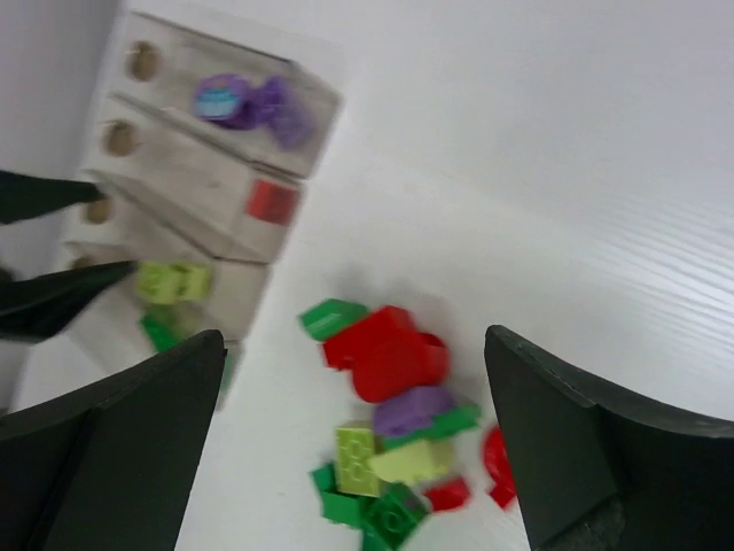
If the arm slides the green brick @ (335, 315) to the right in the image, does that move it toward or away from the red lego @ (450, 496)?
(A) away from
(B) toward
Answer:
B
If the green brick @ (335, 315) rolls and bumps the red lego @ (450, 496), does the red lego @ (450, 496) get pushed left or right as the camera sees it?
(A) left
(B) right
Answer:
B
